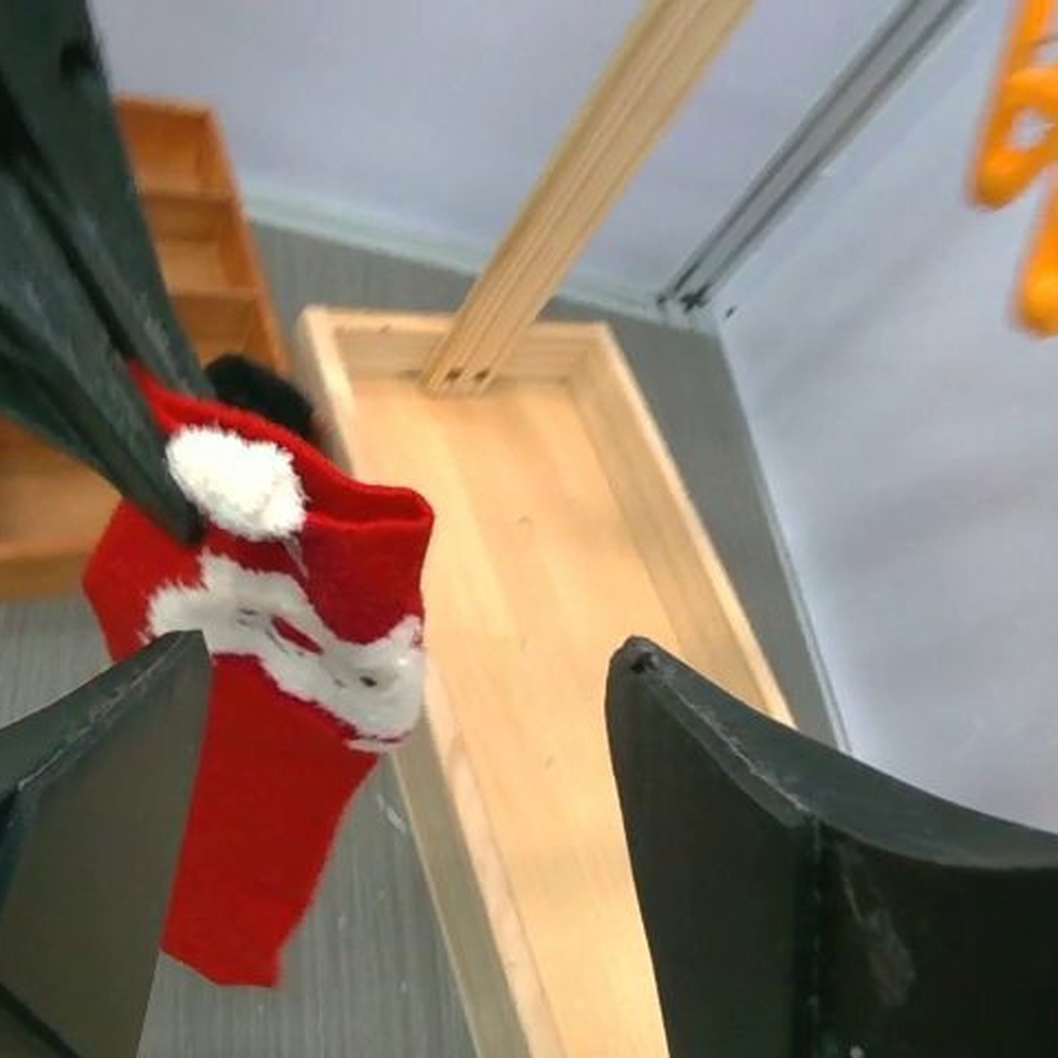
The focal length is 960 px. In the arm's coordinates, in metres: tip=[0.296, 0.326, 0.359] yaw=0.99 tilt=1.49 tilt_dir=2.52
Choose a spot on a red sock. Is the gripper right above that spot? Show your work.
Red sock: at (296, 585)
Spot straight below the gripper: (83, 1000)
Offset right in the image ≈ -0.011 m (measured parallel to the ground, though from here the point appears right of the landing spot)
Offset up in the image ≈ 0.023 m
Image right, in the arm's axes = (cos(yaw), sin(yaw)) = (cos(0.99), sin(0.99)) = (0.549, 0.836)
Image up, in the arm's axes = (-sin(yaw), cos(yaw)) = (-0.836, 0.549)
Move = offset right × image right + offset up × image up = -0.011 × (0.549, 0.836) + 0.023 × (-0.836, 0.549) = (-0.025, 0.003) m
New position = tip + move = (0.296, 0.326) + (-0.025, 0.003) = (0.271, 0.329) m
Distance to move = √((-0.025)² + 0.003²) = 0.025 m
Lined up (within 0.02 m)? 0.025 ≥ 0.02, so no
